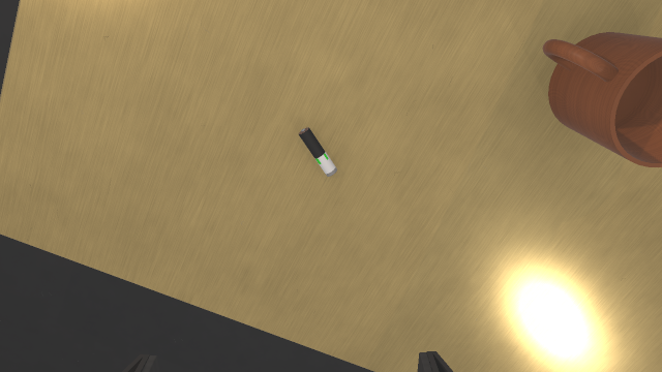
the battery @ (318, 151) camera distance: 362 mm.
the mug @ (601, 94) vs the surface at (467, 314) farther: The surface at (467, 314).
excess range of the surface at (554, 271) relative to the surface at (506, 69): 76 mm.
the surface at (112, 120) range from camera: 360 mm.
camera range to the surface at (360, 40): 338 mm.
